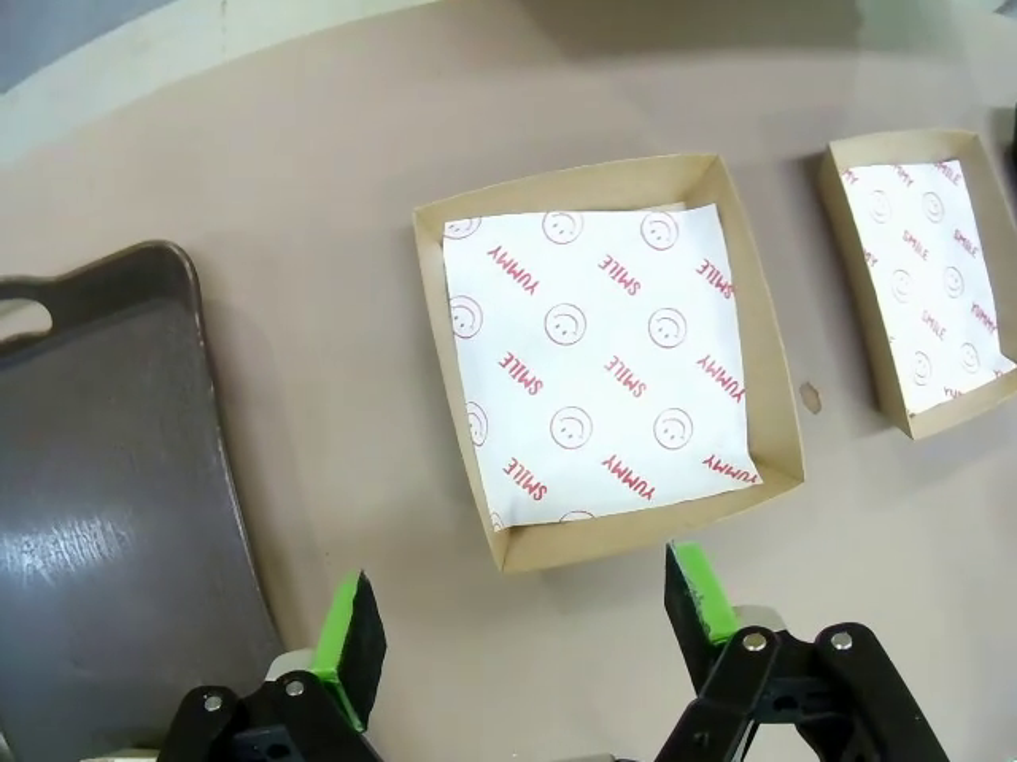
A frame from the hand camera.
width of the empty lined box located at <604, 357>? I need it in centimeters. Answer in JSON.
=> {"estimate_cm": 13.8}
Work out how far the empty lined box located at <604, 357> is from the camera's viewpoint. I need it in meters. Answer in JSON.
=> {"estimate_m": 0.240}
